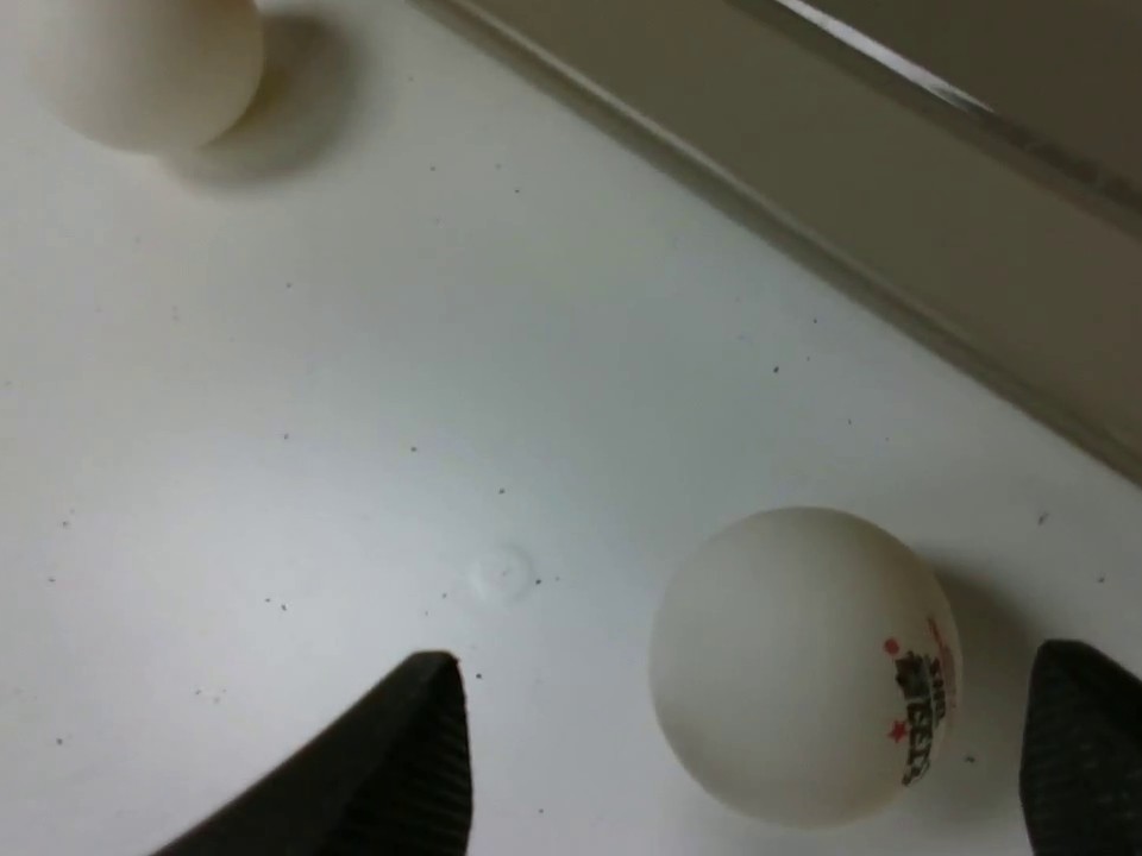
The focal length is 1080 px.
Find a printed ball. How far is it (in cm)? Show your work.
Location: (804, 667)
Opposite edges: (648, 668), (962, 668)
Apparent size = 962 − 648 = 314 px
Physical size ≈ 4.0 cm
Distance = focal length × physical size / apparent size = 1080 × 4.0 / 314 = 13.8 cm
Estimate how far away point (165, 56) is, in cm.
18.6
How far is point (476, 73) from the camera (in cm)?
21.3
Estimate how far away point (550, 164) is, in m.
0.204
